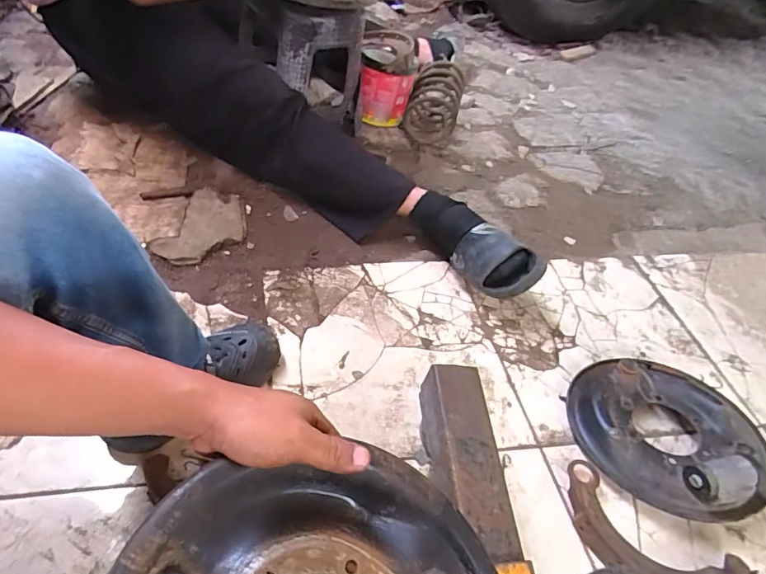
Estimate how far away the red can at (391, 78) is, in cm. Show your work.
Edge pixels: (390, 29), (384, 128)
Real size ≈ 26.3 cm
Apparent size = √((390 − 384)² + (128 − 29)²) = 99 px
Focal length ≈ 480 px
Depth = focal length × real size ÷ apparent size = 480 × 26.3 ÷ 99 = 127.5 cm
